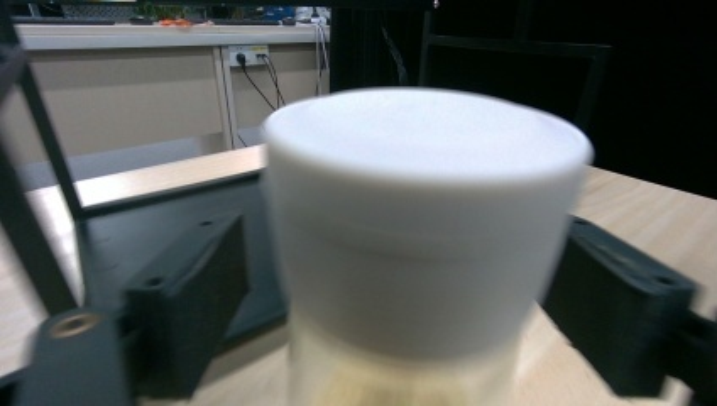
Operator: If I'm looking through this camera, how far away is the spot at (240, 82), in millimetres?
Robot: I'd estimate 1447 millimetres.
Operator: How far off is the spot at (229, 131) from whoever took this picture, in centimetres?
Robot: I'd say 148.8 centimetres.
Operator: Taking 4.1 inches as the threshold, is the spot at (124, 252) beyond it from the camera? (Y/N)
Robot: Y
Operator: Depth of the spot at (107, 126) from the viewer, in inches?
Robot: 49.1 inches from the camera.
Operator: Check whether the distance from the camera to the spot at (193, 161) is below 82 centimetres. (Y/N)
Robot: Y
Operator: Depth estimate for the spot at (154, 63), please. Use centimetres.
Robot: Roughly 125.3 centimetres from the viewpoint.
